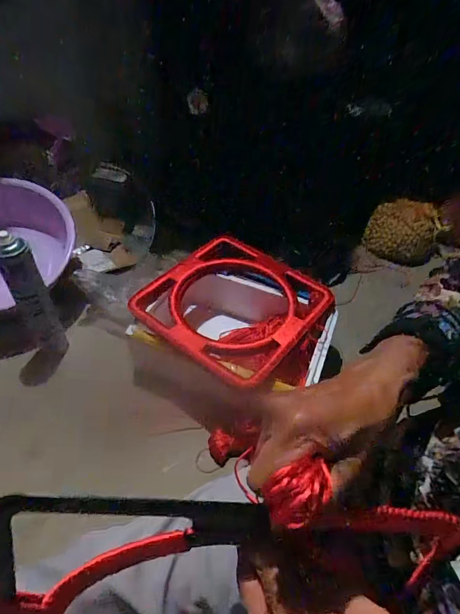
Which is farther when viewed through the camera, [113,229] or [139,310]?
[113,229]

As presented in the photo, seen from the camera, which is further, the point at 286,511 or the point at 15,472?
the point at 15,472

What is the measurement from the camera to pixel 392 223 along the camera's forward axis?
112.4 cm

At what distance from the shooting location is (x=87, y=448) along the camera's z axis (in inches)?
29.96

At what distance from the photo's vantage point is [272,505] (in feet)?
0.679

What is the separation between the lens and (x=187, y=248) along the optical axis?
116.1 centimetres

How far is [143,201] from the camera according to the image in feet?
3.543

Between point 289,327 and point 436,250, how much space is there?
710 millimetres

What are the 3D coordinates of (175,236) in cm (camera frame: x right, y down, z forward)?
(-15.8, -20.7, 109.6)

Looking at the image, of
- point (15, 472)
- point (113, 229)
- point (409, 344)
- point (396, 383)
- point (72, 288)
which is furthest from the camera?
point (113, 229)

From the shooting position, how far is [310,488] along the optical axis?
207 millimetres

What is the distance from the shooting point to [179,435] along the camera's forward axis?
0.779 meters

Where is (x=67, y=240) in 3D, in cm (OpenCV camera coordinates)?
(-44.2, -18.1, 102.4)

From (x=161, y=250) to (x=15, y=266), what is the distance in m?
0.430

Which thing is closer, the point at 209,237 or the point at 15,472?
the point at 15,472

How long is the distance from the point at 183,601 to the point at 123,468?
1.482 feet

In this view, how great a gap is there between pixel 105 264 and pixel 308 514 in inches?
38.70

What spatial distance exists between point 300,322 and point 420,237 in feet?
2.090

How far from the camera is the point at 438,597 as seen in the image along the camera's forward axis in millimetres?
272

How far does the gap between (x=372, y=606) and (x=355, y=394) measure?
0.457 ft

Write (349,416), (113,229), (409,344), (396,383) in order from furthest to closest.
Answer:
(113,229)
(409,344)
(396,383)
(349,416)

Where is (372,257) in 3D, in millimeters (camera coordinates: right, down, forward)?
(446, -155, 1177)

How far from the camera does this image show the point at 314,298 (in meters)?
0.828
